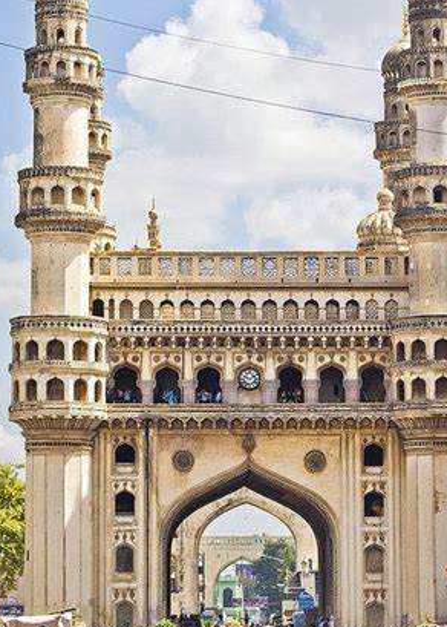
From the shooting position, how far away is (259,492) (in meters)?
70.6

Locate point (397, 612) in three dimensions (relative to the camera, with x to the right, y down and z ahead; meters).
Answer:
(5.35, 9.19, 66.05)

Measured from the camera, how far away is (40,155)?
2617 inches

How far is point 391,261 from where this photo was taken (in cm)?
6773

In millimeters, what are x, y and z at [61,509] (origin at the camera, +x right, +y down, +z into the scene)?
(-4828, 5856, 64069)

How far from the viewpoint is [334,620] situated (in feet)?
220

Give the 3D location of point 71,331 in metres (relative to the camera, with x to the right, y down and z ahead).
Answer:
(-4.58, 0.55, 64.29)

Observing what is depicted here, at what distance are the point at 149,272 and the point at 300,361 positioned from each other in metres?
5.50

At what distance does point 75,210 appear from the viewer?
2559 inches

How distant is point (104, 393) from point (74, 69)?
1019 centimetres

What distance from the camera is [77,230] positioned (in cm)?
6521

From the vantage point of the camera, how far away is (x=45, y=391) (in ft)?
211

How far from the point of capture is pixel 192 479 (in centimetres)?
6696

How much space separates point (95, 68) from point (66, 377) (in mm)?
10634

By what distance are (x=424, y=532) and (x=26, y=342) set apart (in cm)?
1330

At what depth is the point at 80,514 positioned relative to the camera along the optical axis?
2541 inches

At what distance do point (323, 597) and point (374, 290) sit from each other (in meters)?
11.3

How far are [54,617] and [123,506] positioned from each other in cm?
2998
